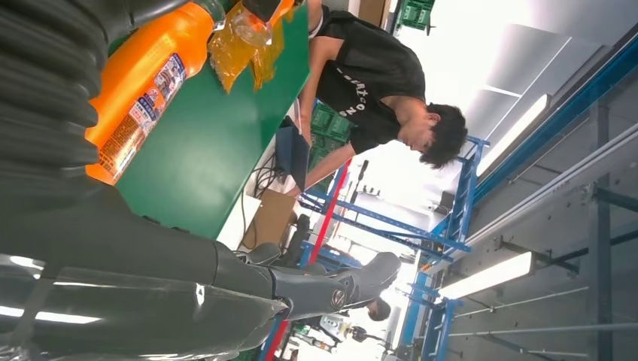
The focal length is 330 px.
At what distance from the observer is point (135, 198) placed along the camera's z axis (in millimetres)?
498

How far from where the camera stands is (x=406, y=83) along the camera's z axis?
1205mm

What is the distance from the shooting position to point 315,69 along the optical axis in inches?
48.39

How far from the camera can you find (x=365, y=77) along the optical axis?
4.065 feet

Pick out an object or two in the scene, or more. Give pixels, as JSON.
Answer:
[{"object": "bottle", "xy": [144, 83]}]
